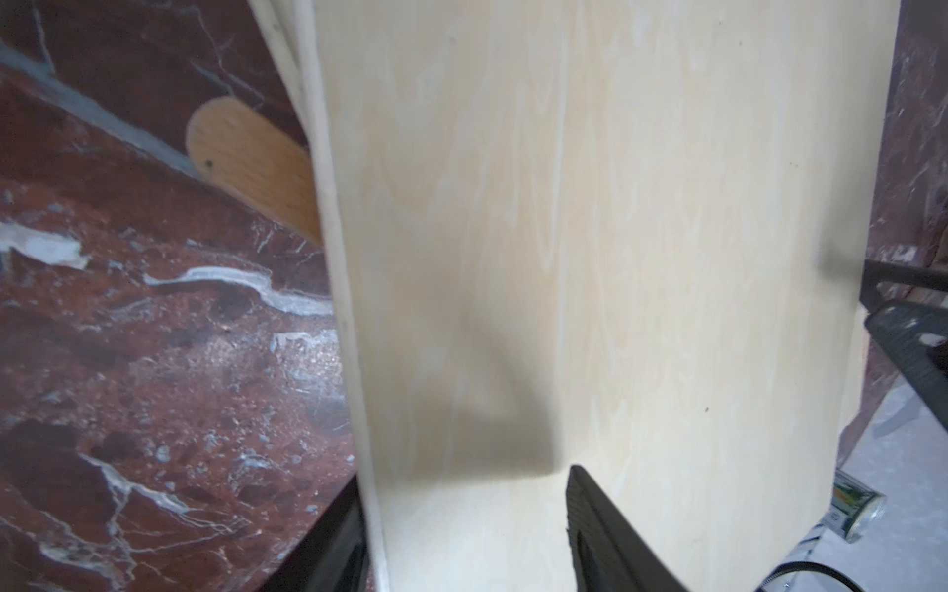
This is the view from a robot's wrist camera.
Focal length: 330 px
the board located at (597, 177) horizontal side vs hand ... right
wrist cam up-down from the gripper axis to the board located at (597, 177) (m; positive means up) ... +0.073
the board located at (597, 177) forward distance from tips along the gripper's pointing direction (m) ... 0.034
